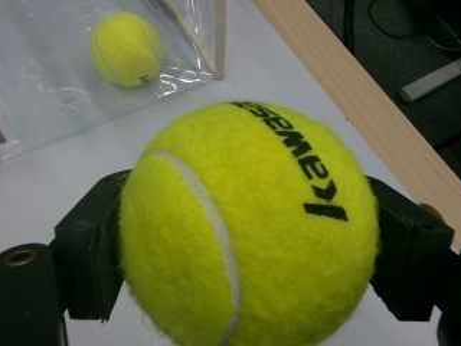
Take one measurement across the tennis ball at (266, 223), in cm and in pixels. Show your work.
Actual span: about 5.7 cm
Edges: (120, 223), (376, 223)
Apparent span = 376 - 120 = 256 px
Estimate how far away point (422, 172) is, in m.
0.38
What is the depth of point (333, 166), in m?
0.07
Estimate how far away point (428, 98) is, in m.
1.26
